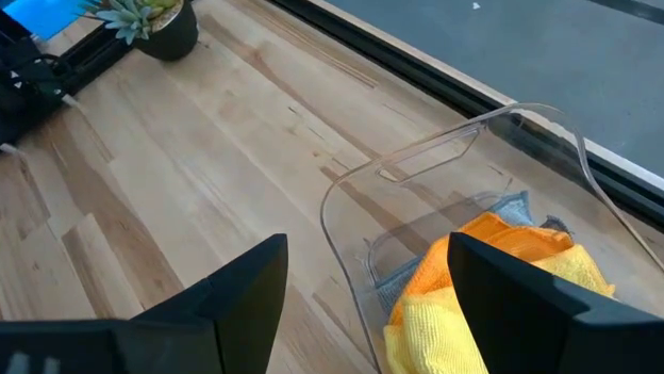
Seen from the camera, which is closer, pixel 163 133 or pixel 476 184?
pixel 476 184

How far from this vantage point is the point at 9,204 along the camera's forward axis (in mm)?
457

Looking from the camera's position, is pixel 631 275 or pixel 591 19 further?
pixel 591 19

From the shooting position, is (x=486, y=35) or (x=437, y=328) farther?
(x=486, y=35)

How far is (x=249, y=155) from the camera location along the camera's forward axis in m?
0.398

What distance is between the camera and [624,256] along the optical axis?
26.3 centimetres

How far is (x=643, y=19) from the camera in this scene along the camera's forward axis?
1.245 meters

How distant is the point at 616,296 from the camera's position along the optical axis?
25.3 centimetres

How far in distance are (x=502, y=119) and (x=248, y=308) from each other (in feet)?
1.108

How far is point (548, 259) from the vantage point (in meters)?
0.224

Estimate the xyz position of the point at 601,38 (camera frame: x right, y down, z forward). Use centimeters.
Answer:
(101.0, -55.4, 125.7)

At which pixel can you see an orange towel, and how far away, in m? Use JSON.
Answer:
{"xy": [518, 241], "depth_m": 0.238}

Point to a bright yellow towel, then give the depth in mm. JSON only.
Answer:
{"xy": [434, 337], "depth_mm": 195}

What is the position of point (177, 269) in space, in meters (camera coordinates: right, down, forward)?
(-0.159, 0.084, 0.354)

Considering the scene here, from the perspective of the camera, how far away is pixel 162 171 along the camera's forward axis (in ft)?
1.374

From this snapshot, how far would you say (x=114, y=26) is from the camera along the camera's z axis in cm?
42.3

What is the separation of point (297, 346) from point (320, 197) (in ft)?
0.458

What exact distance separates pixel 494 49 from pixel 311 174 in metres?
1.295

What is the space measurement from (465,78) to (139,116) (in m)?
0.420
